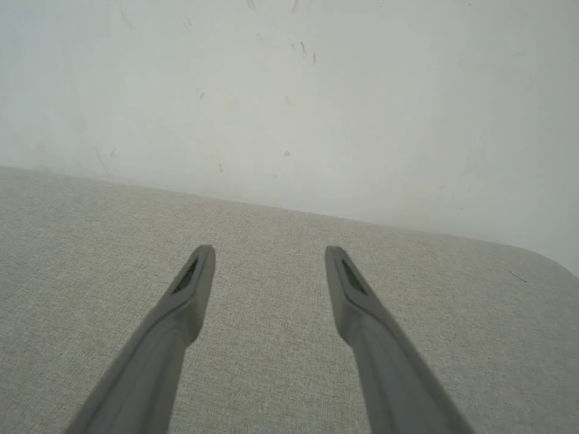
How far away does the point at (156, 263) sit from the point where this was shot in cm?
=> 29.9
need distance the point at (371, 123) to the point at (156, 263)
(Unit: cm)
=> 37.5
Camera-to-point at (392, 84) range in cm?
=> 43.9
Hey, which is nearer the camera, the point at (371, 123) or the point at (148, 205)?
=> point at (148, 205)
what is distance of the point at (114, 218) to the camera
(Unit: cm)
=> 36.1
